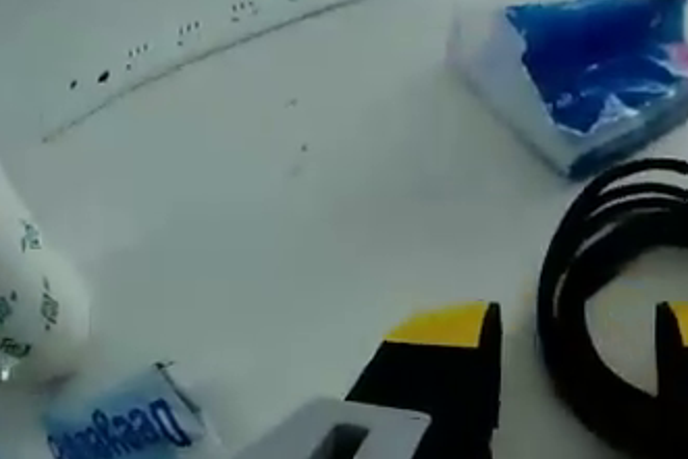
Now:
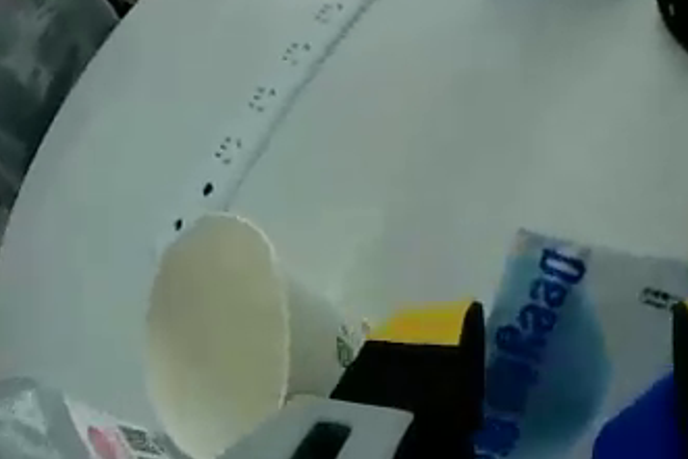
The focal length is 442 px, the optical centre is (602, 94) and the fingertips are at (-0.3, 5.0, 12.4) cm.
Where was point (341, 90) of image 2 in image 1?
[234, 79]
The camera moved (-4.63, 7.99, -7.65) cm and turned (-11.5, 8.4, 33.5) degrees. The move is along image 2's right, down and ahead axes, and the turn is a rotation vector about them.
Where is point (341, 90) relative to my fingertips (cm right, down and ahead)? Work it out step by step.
Match in image 1: (234, 79)
Lens distortion: too large to triangulate
Depth ≈ 24.9 cm
Right of the camera ≈ -16.8 cm
Down from the camera ≈ -0.3 cm
Offset = (right, down, depth) - fingertips = (-16.8, -0.3, 24.9) - (-0.3, 5.0, 12.4) = (-16.5, -5.3, 12.5) cm
Between the fingers? no
